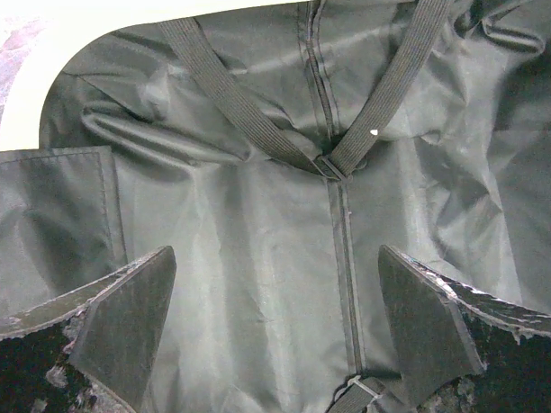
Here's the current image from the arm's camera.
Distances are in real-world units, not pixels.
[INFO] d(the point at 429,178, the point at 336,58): 12.8 cm
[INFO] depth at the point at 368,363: 32.7 cm
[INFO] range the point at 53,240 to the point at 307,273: 19.7 cm
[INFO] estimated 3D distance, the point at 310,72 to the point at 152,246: 18.6 cm
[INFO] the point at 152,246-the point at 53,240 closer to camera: The point at 53,240
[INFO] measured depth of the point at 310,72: 27.0 cm
